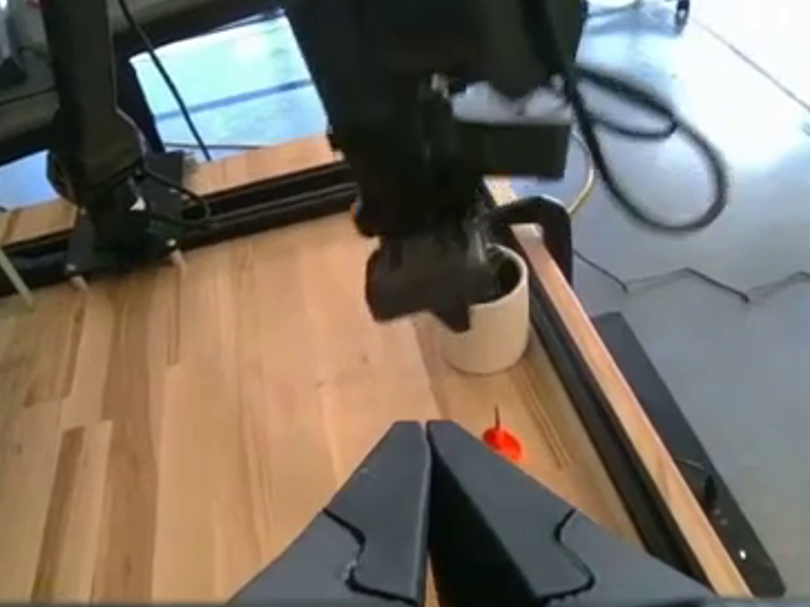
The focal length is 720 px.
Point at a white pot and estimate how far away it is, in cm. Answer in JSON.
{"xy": [480, 351], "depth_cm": 55.7}
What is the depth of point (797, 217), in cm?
194.2
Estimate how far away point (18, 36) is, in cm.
112.5
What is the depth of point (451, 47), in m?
0.27
